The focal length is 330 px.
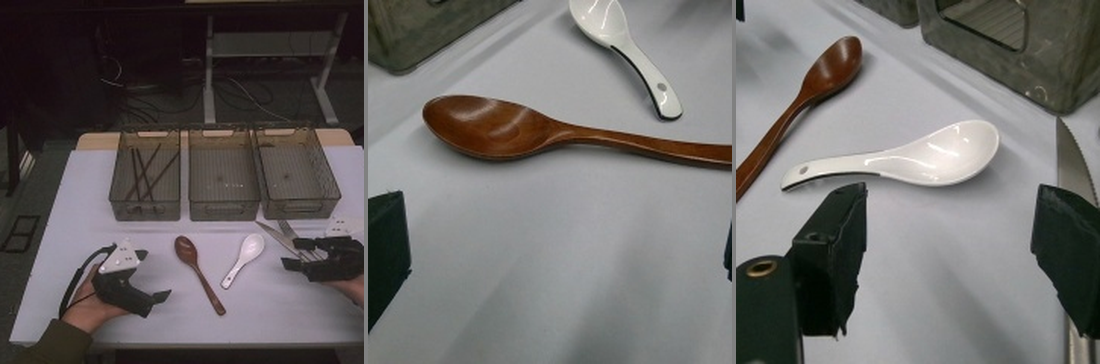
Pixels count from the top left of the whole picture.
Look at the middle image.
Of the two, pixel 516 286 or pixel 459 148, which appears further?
pixel 459 148

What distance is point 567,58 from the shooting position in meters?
0.23

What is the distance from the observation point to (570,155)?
177mm

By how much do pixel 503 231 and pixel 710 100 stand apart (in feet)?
0.53

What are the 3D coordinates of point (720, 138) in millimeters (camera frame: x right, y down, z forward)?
(99, -25, 195)

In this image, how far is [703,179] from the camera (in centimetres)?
17.5

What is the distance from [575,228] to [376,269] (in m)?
0.10

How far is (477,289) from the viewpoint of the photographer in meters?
0.13

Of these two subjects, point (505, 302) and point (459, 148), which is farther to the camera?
point (459, 148)

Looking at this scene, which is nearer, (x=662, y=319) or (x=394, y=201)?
(x=394, y=201)

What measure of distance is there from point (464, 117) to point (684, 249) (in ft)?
0.40

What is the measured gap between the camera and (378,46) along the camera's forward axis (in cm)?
19.4

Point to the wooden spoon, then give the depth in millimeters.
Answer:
(558, 134), 170 millimeters

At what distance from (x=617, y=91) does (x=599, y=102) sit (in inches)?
0.68

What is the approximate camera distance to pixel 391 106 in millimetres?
188

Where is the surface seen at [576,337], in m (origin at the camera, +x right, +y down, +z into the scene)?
(0.010, 0.058, 0.122)

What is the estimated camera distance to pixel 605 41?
0.755 ft

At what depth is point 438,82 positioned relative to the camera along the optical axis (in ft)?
0.67
